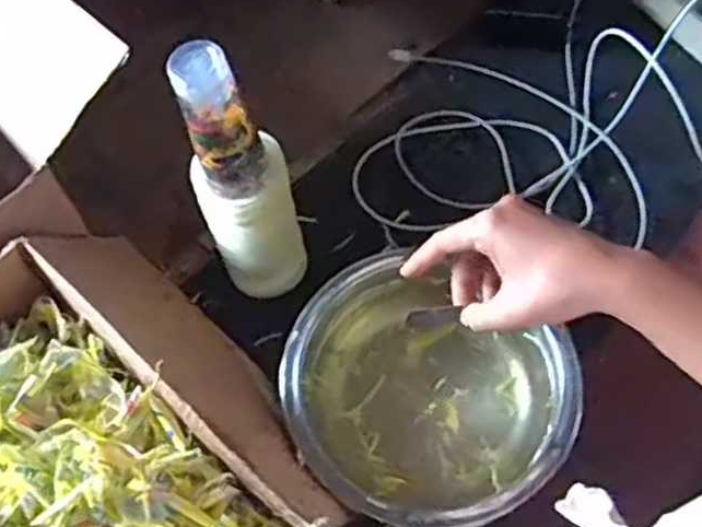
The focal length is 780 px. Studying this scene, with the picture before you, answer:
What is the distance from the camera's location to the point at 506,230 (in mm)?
434

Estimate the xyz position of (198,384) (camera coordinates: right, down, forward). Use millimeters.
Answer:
(-114, 90, 588)

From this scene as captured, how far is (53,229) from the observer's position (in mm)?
644

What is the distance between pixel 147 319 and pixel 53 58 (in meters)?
0.240

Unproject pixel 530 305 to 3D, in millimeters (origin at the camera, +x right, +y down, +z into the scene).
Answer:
(98, 23, 427)

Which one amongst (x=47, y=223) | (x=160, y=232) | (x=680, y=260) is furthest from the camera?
(x=160, y=232)

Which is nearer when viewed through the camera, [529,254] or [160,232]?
[529,254]

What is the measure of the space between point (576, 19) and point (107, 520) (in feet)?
2.429

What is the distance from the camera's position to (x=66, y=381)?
1.923 ft

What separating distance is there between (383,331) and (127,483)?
25.3 cm

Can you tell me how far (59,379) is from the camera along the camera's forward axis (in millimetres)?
585

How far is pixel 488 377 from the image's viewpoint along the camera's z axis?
67.6 cm

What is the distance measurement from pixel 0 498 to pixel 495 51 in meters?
0.659

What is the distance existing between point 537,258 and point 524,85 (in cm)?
45.7

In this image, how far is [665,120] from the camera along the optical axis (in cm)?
75.3

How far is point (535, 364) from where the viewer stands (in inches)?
25.97

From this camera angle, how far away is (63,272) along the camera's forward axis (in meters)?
0.614

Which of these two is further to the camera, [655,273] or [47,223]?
[47,223]

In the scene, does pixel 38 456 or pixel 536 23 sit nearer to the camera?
pixel 38 456

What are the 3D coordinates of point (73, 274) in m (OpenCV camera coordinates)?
(-0.218, 0.009, 0.619)

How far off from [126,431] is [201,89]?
0.243 m

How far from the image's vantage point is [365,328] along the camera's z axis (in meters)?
0.677

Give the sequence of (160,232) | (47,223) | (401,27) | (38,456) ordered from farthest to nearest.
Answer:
1. (401,27)
2. (160,232)
3. (47,223)
4. (38,456)
